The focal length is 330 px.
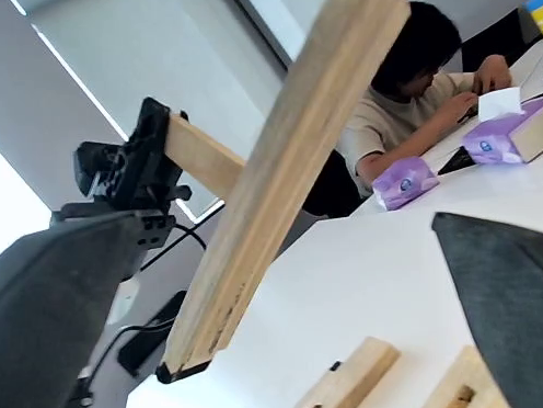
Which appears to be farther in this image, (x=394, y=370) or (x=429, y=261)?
(x=429, y=261)

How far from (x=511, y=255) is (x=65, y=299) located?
8.5cm

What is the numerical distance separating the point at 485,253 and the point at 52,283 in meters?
0.085

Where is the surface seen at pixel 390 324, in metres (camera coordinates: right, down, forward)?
(0.140, 0.142, 0.388)

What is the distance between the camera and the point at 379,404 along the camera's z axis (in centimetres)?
29.9

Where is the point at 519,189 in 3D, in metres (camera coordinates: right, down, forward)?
(0.347, -0.021, 0.463)

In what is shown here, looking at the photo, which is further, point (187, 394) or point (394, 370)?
point (187, 394)

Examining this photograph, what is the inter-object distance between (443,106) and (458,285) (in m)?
0.987

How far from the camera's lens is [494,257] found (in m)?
0.066

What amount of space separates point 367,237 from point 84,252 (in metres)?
0.651

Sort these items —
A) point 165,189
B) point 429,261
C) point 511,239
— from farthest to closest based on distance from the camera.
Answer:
1. point 429,261
2. point 165,189
3. point 511,239

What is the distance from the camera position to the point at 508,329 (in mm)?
63

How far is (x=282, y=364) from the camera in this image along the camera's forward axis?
1.514 ft

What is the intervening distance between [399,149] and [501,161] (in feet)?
1.271

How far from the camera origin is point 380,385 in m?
0.318

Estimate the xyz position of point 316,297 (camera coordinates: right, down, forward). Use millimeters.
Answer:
(81, 166, 583)

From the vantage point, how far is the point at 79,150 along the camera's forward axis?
1.046ft

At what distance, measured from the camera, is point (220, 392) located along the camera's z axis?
1.682 feet

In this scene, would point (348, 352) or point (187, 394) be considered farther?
point (187, 394)

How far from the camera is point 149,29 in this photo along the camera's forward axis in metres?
1.783

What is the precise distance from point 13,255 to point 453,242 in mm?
92

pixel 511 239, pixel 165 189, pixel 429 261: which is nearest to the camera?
pixel 511 239

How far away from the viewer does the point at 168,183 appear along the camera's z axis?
299 mm
